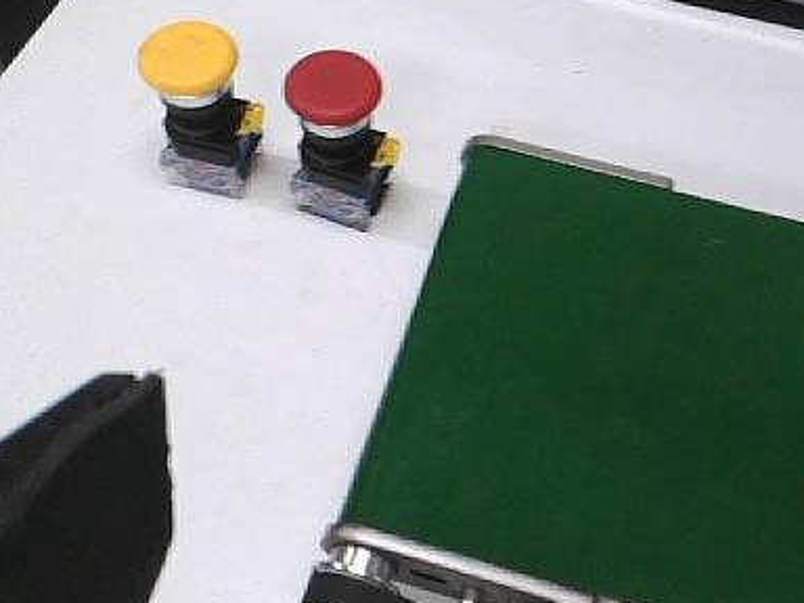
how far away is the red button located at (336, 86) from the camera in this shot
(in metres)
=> 0.399 metres
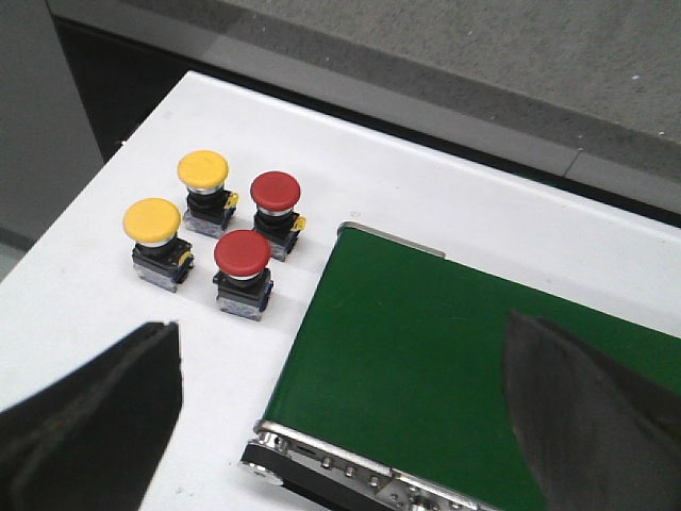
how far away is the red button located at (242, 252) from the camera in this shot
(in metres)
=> 0.354 metres
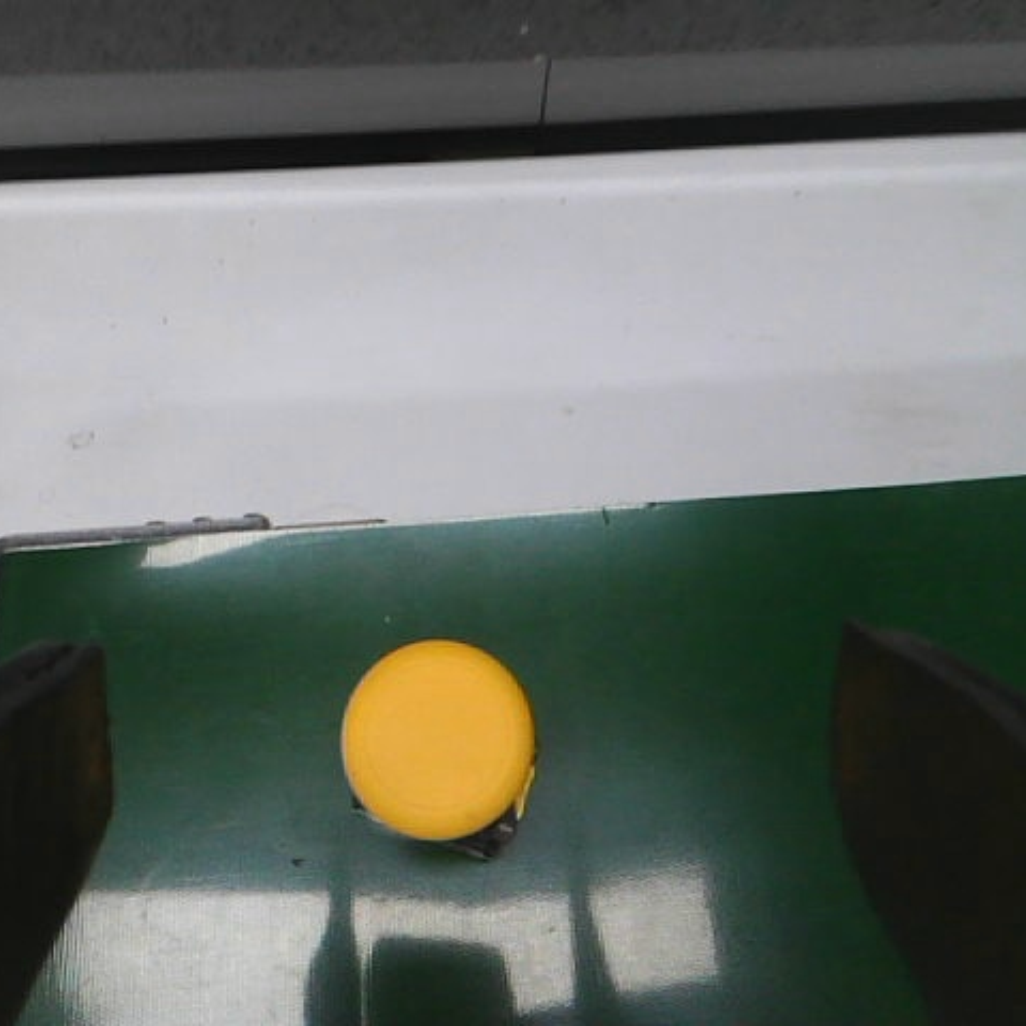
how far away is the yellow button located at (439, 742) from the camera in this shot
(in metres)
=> 0.196 metres
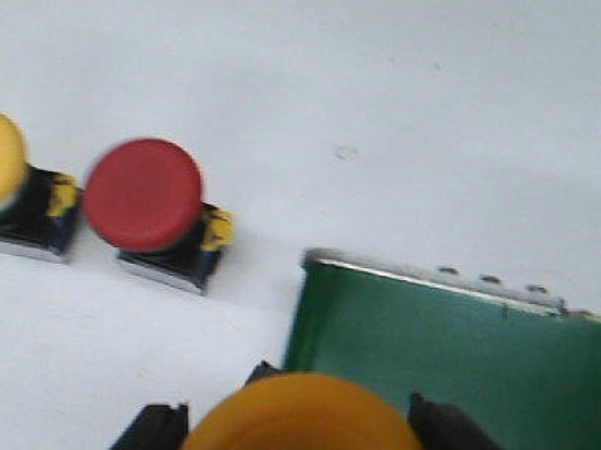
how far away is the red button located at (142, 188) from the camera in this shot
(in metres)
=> 0.235 metres
